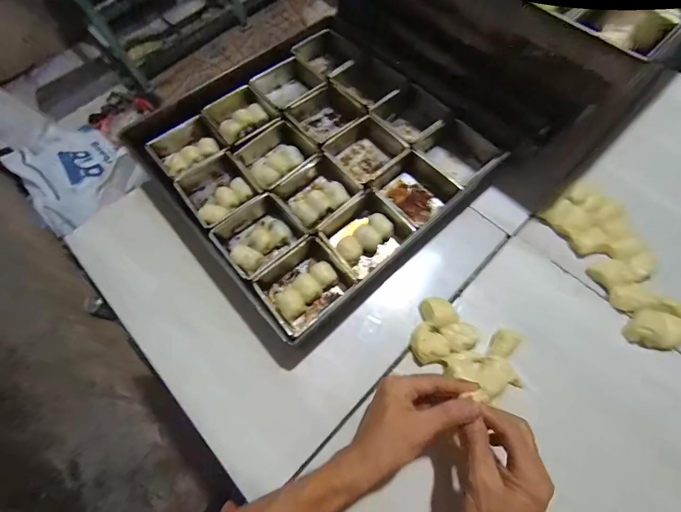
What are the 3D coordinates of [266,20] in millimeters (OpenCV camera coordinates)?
(-533, -1686, 2218)

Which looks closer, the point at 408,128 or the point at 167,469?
the point at 408,128

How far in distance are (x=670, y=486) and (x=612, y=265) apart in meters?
0.28

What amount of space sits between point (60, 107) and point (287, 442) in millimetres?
1824

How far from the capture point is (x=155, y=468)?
778mm

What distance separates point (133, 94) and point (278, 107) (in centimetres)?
156.1

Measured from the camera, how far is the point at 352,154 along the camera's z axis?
21.54 inches

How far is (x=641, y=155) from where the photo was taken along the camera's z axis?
53.6 centimetres

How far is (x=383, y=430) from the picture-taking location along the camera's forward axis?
29.3 cm

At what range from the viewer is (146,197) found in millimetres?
492

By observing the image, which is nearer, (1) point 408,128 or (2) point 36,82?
(1) point 408,128

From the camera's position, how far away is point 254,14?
7.058ft

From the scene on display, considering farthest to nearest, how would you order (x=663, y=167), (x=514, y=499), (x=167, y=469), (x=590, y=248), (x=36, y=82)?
(x=36, y=82) > (x=167, y=469) > (x=663, y=167) > (x=590, y=248) > (x=514, y=499)

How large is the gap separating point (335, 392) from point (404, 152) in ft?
1.22

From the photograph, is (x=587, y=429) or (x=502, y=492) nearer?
(x=502, y=492)

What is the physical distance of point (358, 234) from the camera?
449mm

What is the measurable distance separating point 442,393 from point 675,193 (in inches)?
21.62

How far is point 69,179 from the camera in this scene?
1320 mm

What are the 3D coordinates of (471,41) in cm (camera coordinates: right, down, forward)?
(19.4, -31.8, 45.9)

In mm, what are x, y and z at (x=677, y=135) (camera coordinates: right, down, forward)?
(543, -193, 498)

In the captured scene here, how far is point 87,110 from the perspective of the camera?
152.7 centimetres

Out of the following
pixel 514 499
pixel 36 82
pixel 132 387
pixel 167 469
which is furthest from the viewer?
pixel 36 82

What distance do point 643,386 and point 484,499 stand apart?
0.36 metres
